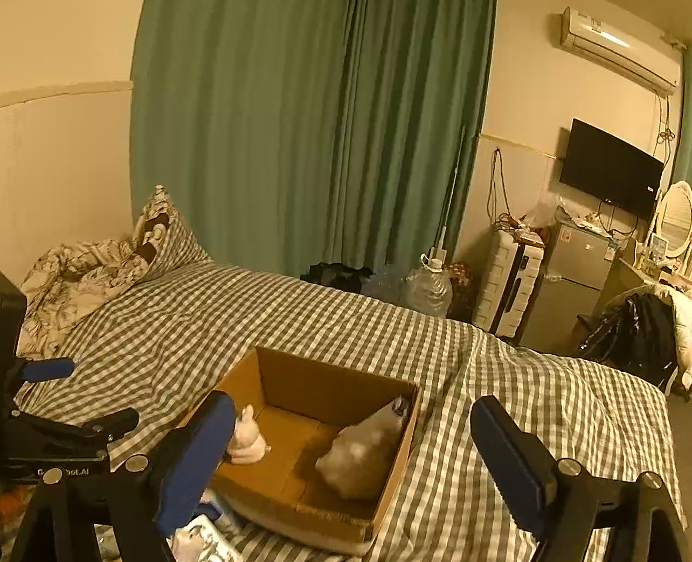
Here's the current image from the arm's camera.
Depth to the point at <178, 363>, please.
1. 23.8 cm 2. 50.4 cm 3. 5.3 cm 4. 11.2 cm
2. 50.4 cm
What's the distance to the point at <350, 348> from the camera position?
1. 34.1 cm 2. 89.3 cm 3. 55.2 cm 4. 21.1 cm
3. 55.2 cm
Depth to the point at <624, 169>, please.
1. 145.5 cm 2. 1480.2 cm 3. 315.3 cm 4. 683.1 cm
1. 145.5 cm
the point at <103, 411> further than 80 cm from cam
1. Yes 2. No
2. No
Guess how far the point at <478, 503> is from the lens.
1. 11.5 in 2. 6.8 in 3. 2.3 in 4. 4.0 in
1. 11.5 in
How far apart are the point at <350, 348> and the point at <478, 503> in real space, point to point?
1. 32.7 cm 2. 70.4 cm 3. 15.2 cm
1. 32.7 cm
